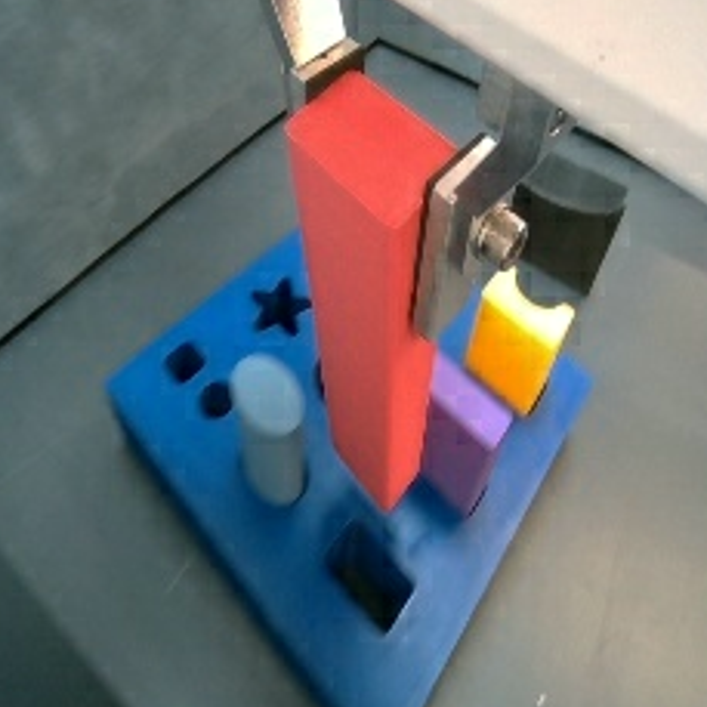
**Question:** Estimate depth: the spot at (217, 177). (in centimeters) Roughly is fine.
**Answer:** 50 centimeters

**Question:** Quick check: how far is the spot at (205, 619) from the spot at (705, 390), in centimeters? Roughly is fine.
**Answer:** 41 centimeters

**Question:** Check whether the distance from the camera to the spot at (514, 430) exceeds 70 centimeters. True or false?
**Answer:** false

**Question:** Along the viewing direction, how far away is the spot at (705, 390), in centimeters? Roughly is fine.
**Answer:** 40 centimeters

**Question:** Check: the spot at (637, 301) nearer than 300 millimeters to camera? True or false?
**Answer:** false

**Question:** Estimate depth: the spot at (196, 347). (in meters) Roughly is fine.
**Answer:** 0.32 meters

